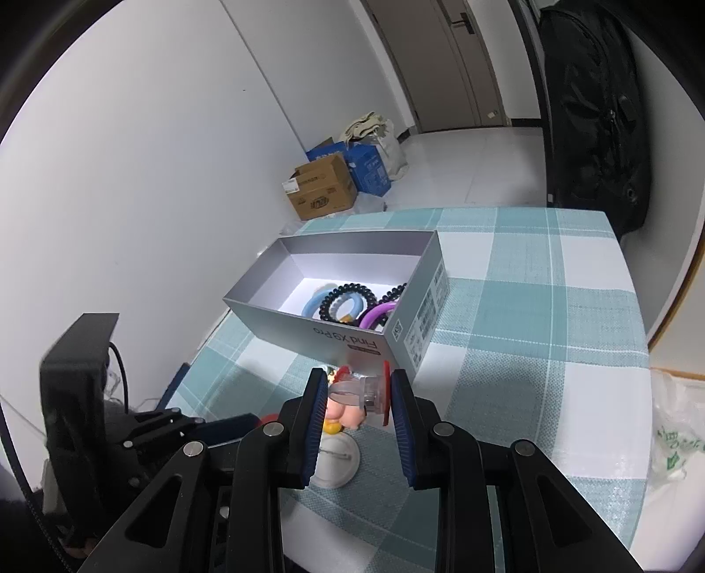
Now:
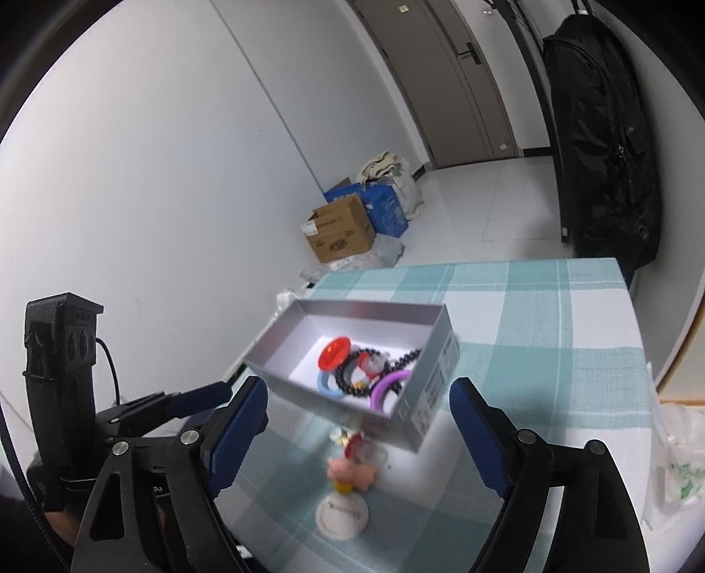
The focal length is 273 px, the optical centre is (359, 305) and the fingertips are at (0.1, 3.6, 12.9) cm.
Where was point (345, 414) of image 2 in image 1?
[331, 347]
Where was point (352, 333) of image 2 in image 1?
[337, 269]
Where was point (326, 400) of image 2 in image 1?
[313, 326]
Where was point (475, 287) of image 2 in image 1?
[463, 228]
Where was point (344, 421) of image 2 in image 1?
[330, 356]
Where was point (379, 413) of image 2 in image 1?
[371, 332]
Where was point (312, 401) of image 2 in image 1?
[296, 334]
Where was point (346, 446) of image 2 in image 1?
[333, 383]
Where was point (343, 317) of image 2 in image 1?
[328, 253]
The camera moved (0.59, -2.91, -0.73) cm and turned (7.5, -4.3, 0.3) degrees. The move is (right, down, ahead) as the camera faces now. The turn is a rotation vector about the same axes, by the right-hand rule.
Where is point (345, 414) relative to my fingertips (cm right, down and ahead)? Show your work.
Match in image 1: (331, 347)
Lens distortion: too large to triangulate
Estimated depth ~ 18.2 cm
Right of the camera ~ -1.0 cm
Down from the camera ~ 7.7 cm
Offset = (right, down, depth) - fingertips = (-1.0, 7.7, 18.2) - (0.1, 3.6, 12.9) = (-1.1, 4.1, 5.3) cm
Would the fingertips close on that exact spot? no
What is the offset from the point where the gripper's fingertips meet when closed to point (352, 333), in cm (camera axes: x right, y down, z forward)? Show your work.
Match in image 1: (337, 269)
Lens distortion: small
With the camera's turn undone = (337, 269) rotated by (-7.5, 4.3, -0.3) degrees = (358, 305)
Shift in y = 305 - 333 = -28 px
Pixels from centre = 305 - 305 = 0 px
Depth = (focal length * move down - pixels from centre * move ahead) / shift = (273 * (-2.91) - 0 * (-0.73)) / (-28) = (-794.43 - 0) / (-28) = -794.43 / (-28) = 28.4 cm
Right of the camera = (x - centre x) * depth / focal length = (352 - 359) * 28.4 / 273 = -0.7 cm
Down from the camera = (y - centre y) * depth / focal length = (333 - 305) * 28.4 / 273 = 2.9 cm
Offset = (right, down, depth) - fingertips = (-0.7, 2.9, 28.4) - (0.1, 3.6, 12.9) = (-0.8, -0.7, 15.5) cm
Would the fingertips close on that exact spot? no
